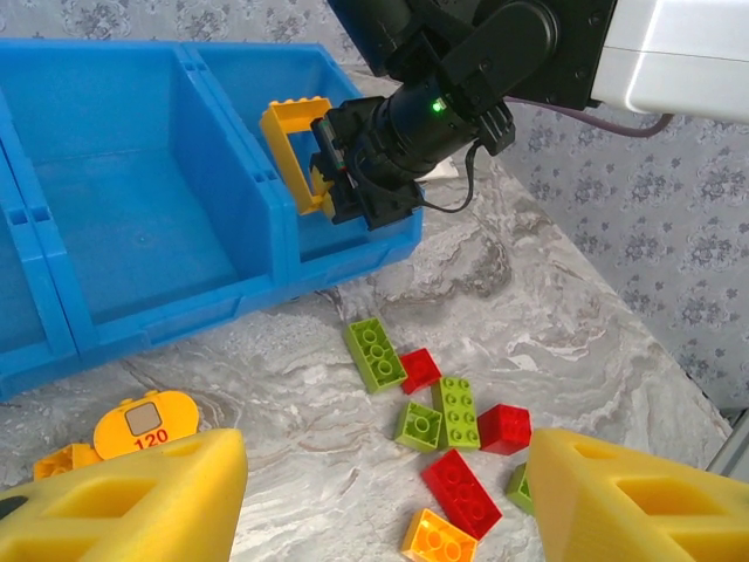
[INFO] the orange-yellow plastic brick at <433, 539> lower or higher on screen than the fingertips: lower
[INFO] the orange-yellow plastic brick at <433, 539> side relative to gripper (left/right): right
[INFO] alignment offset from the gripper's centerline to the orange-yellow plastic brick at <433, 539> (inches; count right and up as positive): (1.4, -9.8)
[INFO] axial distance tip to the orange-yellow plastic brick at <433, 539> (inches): 6.1
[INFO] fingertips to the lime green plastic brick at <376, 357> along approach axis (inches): 10.6
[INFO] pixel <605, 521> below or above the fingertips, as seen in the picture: below
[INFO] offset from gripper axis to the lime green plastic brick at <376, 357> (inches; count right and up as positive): (-0.3, -6.5)
